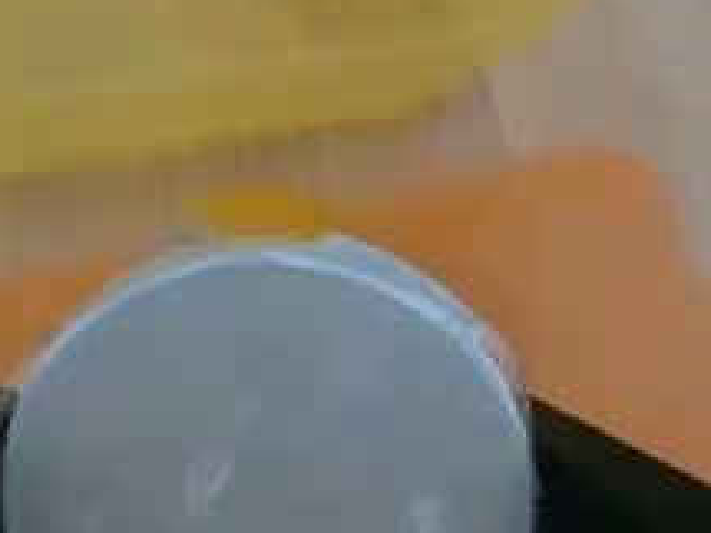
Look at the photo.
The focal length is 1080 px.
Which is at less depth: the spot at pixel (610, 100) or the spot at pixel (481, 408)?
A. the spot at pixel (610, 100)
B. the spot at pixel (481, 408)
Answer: B
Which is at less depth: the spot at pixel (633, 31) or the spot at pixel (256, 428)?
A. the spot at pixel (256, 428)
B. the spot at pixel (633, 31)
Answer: A
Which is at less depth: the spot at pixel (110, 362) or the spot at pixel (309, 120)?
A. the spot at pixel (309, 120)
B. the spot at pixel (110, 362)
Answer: B
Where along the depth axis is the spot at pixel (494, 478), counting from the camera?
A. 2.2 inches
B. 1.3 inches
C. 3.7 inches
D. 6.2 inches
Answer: C
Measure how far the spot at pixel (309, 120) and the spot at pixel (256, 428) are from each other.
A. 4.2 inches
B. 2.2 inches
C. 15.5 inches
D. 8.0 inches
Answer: D
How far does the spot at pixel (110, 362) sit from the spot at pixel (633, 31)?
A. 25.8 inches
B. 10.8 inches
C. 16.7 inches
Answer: B
